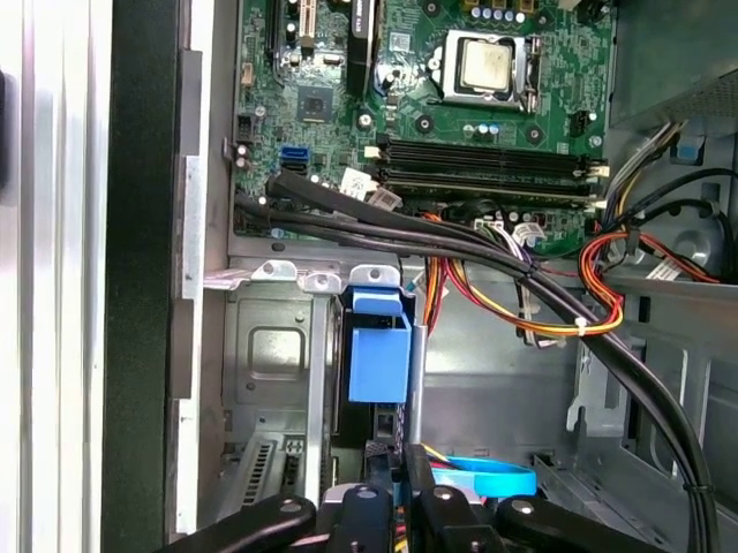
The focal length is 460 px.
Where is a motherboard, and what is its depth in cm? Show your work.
Location: (454, 100)
Edge pixels: (234, 115), (604, 128)
Size in pixels = √((604 - 234)² + (128 - 115)²) = 370 px
Actual size ≈ 24.6 cm
Distance = focal length × actual size / size in pixels = 460 × 24.6 / 370 = 30.6 cm
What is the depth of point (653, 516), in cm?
25.1
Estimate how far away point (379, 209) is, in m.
0.227
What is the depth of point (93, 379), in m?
0.300
